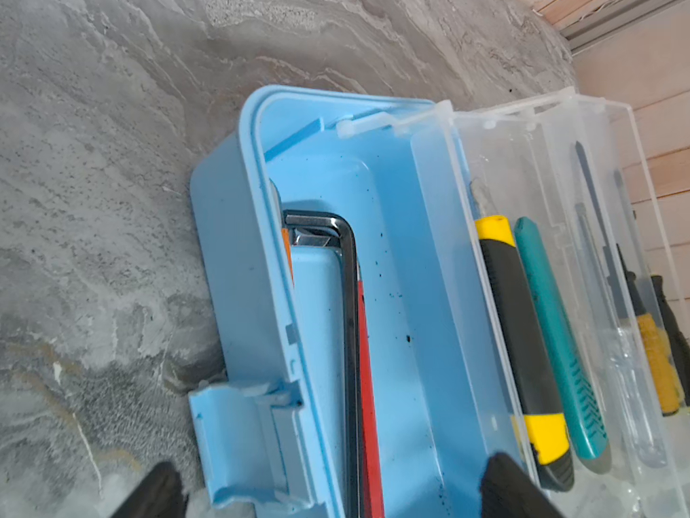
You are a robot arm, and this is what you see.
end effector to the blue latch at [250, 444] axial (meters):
0.075
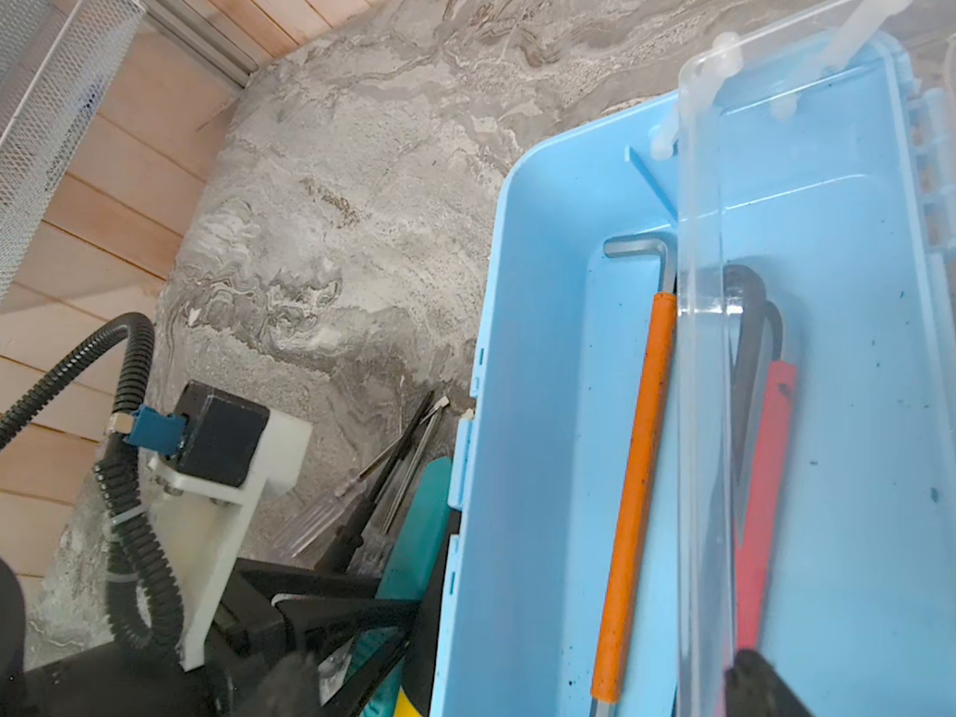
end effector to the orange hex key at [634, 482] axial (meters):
0.140
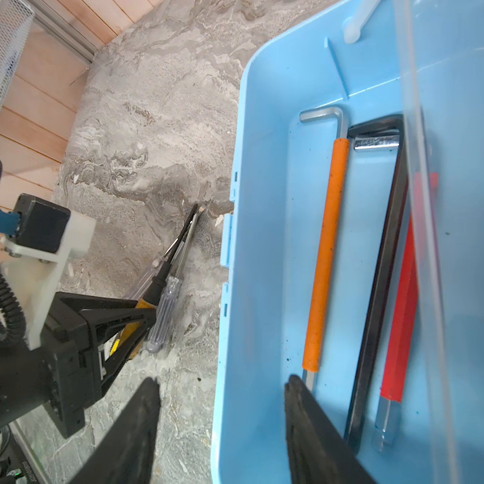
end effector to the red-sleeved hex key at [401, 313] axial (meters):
0.058
